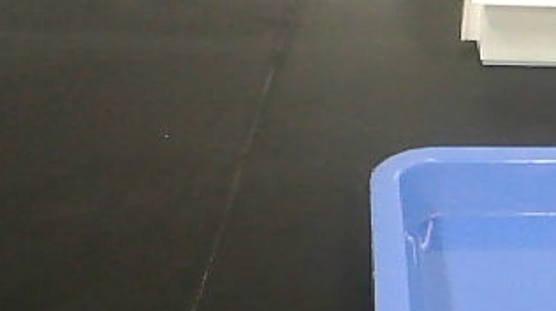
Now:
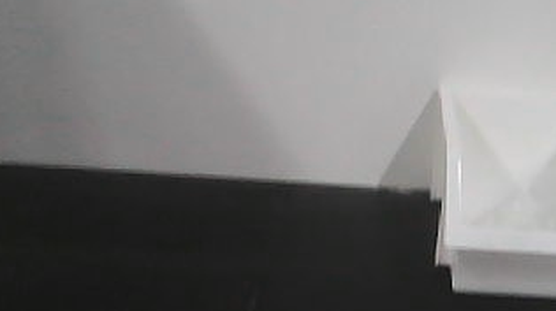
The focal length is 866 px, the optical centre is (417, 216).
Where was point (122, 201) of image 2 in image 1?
out of view
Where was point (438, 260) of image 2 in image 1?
[465, 36]
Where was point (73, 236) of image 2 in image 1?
[77, 27]
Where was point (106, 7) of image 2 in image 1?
out of view
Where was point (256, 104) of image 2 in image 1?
out of view
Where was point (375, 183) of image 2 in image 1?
out of view
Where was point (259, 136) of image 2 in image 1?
out of view
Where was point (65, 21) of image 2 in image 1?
out of view
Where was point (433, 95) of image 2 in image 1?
out of view
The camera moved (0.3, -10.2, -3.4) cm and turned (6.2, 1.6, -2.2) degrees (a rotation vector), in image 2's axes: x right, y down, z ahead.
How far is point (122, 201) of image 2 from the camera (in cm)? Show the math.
In image 1: out of view, so can't triangulate
Depth ≈ 80.2 cm
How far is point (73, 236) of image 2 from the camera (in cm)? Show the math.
In image 1: (77, 27)
Lens distortion: small
Corrected for the turn = (77, 27) rotated by (-6.2, -1.6, 2.2) degrees = (61, 109)
Disparity in y = 109 - 236 = -127 px
Pixels from centre = 109 - 216 = -107 px
Depth = (focal length · move down - pixels from centre · move ahead) / disparity = (866 · (-10.2) - (-107) · (-3.4)) / (-127) = (-8833.2 - 363.8) / (-127) = -9197 / (-127) = 72.4 cm
